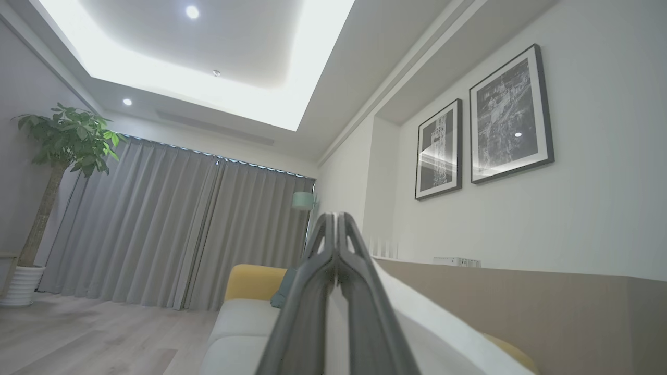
1. the depth at the spot at pixel (86, 188)? No need to be exact. Say it as you would aloud.
Three hundred seven centimetres.
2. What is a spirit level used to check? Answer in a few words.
Whether a surface is level
3. Which one is more distant from the lens: the spot at pixel (298, 208) or the sofa at pixel (244, 313)?
The spot at pixel (298, 208).
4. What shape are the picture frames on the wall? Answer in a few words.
Rectangular
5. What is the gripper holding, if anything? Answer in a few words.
Nothing
6. what is distance of the potted plant at pixel (67, 141) to the camera
No need to be exact. Say it as you would aloud.
Two hundred thirty-two centimetres.
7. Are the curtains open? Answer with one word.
No
